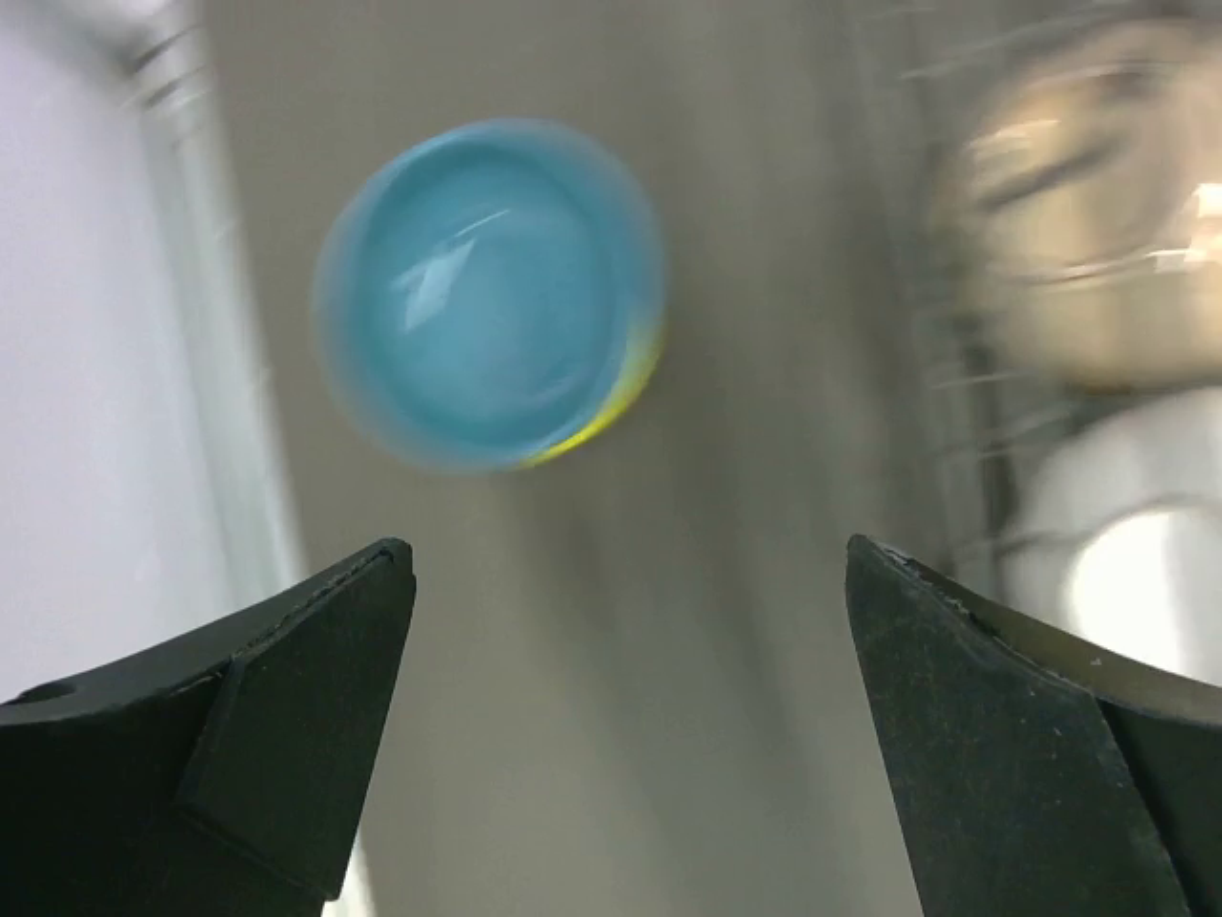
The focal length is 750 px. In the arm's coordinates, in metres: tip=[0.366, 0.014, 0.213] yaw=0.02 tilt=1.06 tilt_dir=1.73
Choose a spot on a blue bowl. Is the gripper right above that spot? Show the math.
Blue bowl: at (489, 291)
Where the gripper would land: (732, 575)
Offset right in the image ≈ -0.084 m
Offset up in the image ≈ 0.110 m
Image right, in the arm's axes = (cos(yaw), sin(yaw)) = (cos(0.02), sin(0.02)) = (1.000, 0.020)
Image up, in the arm's axes = (-sin(yaw), cos(yaw)) = (-0.020, 1.000)
Move = offset right × image right + offset up × image up = -0.084 × (1.000, 0.020) + 0.110 × (-0.020, 1.000) = (-0.086, 0.108) m
New position = tip + move = (0.366, 0.014) + (-0.086, 0.108) = (0.280, 0.122) m
Length of the move = √((-0.086)² + 0.108²) = 0.138 m
Lined up (within 0.02 m)? 0.138 ≥ 0.02, so no
